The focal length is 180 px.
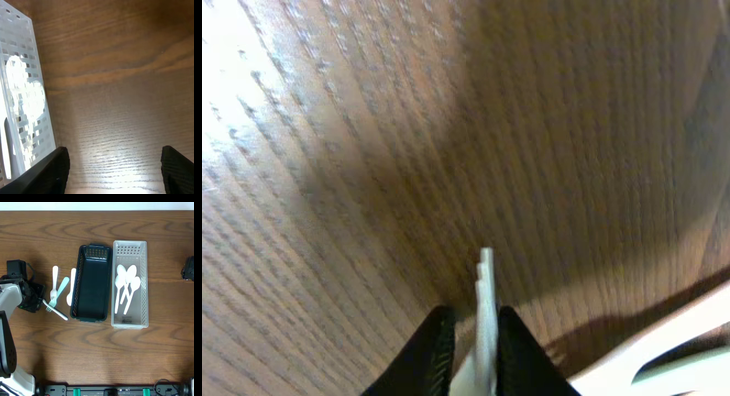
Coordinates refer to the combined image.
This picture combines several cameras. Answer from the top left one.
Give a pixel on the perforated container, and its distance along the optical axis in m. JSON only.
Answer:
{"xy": [22, 81], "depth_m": 0.249}

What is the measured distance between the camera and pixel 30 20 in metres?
0.284

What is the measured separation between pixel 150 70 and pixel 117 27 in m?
0.079

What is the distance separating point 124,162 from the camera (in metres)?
0.269

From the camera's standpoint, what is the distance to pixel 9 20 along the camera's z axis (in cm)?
24.1

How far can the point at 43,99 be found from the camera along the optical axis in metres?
0.286

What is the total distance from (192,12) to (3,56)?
0.246m

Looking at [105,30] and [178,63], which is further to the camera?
[105,30]

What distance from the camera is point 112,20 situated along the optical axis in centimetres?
25.1

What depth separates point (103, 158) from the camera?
278 mm

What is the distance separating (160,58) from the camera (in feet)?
0.782

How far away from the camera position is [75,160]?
11.48 inches

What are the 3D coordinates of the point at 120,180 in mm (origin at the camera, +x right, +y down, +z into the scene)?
(38, 132, 274)

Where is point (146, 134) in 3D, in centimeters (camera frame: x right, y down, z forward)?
(7.5, 5.6, 25.5)

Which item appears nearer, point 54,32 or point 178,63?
point 178,63

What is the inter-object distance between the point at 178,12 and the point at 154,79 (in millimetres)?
95

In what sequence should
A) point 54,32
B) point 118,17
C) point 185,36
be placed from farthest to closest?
point 54,32, point 118,17, point 185,36

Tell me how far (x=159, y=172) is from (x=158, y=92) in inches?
4.77
